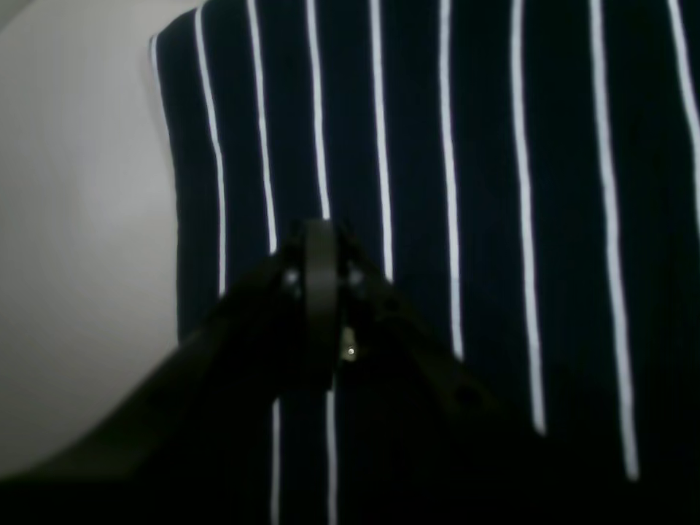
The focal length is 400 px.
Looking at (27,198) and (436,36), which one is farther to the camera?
(27,198)

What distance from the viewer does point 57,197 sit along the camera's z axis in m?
0.236

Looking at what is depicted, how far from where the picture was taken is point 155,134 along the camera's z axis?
214 mm

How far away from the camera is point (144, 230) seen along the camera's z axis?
0.695ft

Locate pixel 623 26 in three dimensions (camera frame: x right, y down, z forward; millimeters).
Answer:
(101, -87, 154)

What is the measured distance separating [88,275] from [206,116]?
0.120m

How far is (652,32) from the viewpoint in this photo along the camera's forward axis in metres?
0.152

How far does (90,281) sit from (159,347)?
0.067m

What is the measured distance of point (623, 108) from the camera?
0.492 feet

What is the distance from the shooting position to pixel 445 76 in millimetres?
163

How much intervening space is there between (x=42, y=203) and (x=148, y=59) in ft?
0.382

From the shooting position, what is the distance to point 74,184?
0.764 ft

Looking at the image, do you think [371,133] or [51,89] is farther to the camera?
[51,89]

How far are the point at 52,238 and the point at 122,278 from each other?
0.068 m

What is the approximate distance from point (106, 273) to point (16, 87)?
15.7 centimetres

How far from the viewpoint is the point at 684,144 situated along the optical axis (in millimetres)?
147

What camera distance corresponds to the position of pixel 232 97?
195 mm

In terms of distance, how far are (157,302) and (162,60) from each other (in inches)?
5.24

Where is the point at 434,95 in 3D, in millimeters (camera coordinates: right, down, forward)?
(33, -67, 163)

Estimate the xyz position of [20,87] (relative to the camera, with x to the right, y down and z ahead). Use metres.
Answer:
(-0.225, -0.120, 0.251)

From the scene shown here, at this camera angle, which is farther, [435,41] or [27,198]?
[27,198]
